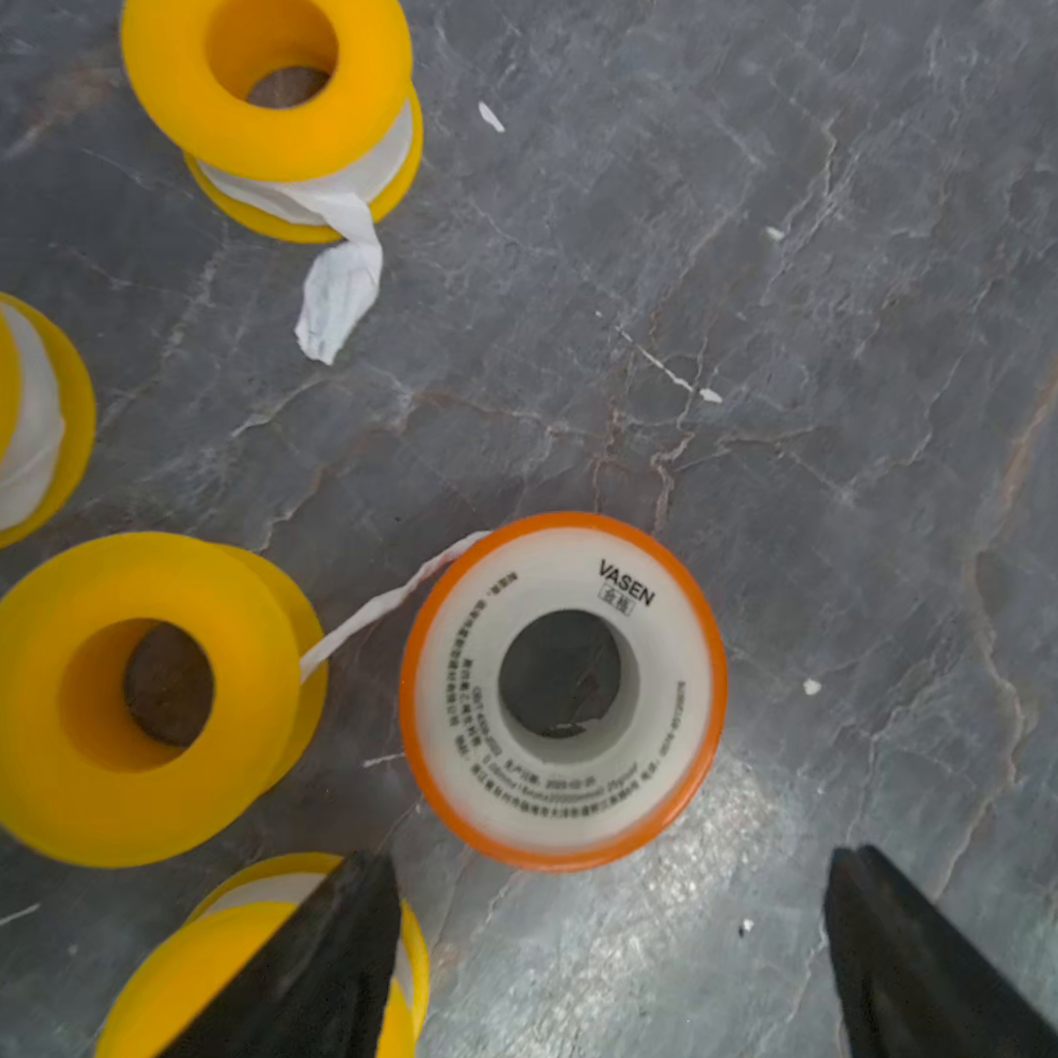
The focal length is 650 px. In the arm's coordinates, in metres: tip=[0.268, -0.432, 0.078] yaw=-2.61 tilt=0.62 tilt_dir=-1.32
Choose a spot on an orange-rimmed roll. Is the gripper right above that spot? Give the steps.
Orange-rimmed roll: pixel (560, 691)
Spot straight below the gripper: (569, 787)
Offset right in the picture ~ 0.001 m
Offset up in the picture ~ 0.016 m
Picture right, in the arm's axes = (cos(yaw), sin(yaw)) = (cos(-2.61), sin(-2.61)) = (-0.862, -0.507)
Picture up, in the arm's axes = (-sin(yaw), cos(yaw)) = (0.507, -0.862)
Move = offset right * picture right + offset up * picture up = 0.001 * (-0.862, -0.507) + 0.016 * (0.507, -0.862) = (0.007, -0.014) m
Target = tip + move = (0.268, -0.432) + (0.007, -0.014) = (0.275, -0.446) m
Length of the move = sqrt(0.007**2 + (-0.014)**2) = 0.016 m
Lined up (within 0.02 m)? 0.016 < 0.02, so yes
